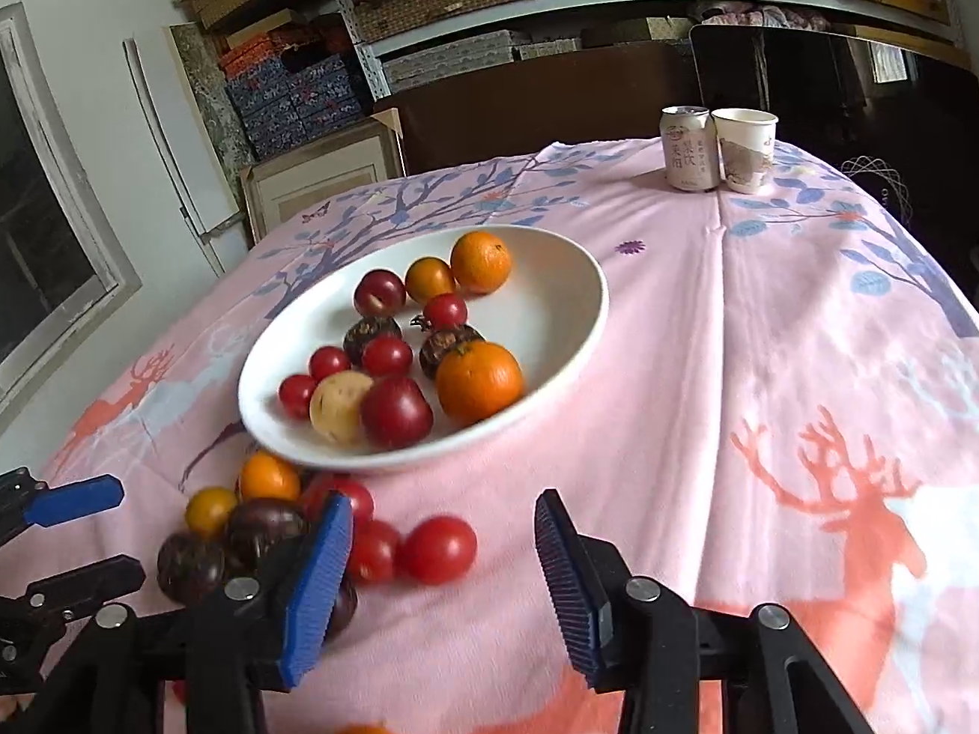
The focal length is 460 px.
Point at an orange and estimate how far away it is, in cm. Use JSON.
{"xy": [481, 379], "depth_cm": 22.4}
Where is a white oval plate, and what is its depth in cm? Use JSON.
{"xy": [547, 315], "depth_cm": 30.3}
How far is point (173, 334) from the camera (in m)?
0.52
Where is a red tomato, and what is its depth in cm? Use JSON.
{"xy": [440, 548], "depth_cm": 17.7}
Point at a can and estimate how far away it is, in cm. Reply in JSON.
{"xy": [689, 132], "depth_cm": 37.6}
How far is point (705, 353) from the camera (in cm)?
23.8
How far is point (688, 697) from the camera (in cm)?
4.9
